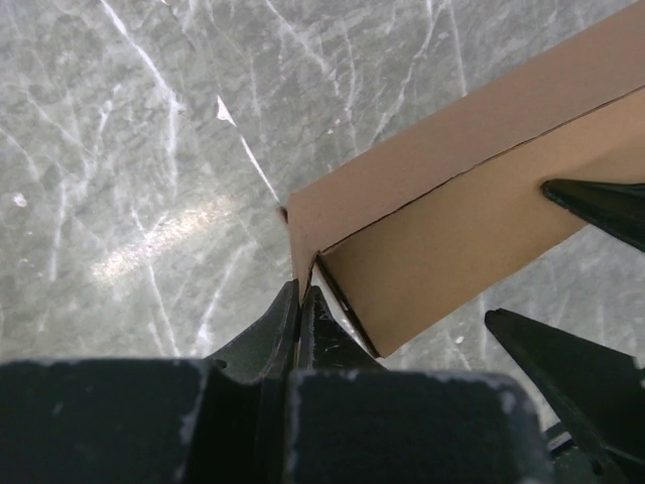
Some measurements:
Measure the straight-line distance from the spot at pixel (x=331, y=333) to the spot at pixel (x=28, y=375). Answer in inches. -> 2.7 inches or so.
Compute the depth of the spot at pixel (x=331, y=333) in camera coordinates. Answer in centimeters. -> I'd say 9.5 centimeters.
